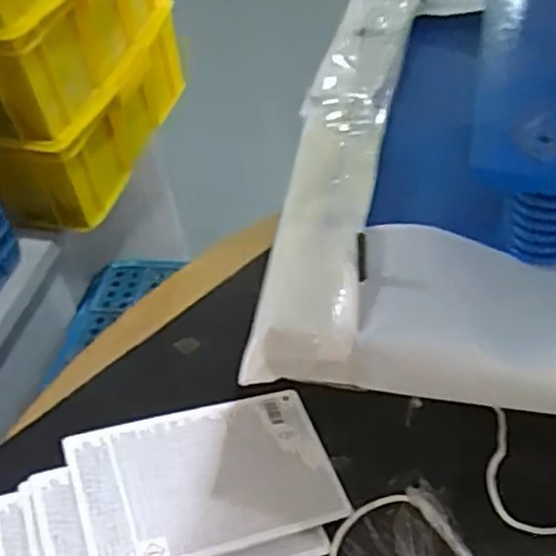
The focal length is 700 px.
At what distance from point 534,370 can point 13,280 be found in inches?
29.31

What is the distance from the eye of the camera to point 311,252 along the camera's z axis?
1.380 ft

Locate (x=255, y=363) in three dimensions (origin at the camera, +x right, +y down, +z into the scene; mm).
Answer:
(-10, 49, 394)

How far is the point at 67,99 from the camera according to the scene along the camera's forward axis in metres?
0.885

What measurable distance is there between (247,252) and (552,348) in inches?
12.90

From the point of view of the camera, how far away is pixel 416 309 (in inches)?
14.67

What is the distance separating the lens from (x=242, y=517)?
454 mm

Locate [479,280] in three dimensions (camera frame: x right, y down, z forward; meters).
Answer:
(0.112, 0.002, 0.373)

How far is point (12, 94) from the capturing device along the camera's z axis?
0.841 meters

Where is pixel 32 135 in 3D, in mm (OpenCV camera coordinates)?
(-281, -162, 883)

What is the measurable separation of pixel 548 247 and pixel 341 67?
0.251 m

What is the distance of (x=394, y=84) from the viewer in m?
0.515

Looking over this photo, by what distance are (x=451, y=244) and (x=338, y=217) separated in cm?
7.6

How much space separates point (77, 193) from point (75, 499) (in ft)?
1.811

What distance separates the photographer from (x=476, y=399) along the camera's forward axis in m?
0.379

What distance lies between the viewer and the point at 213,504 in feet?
1.508

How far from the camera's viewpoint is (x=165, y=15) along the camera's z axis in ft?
3.575
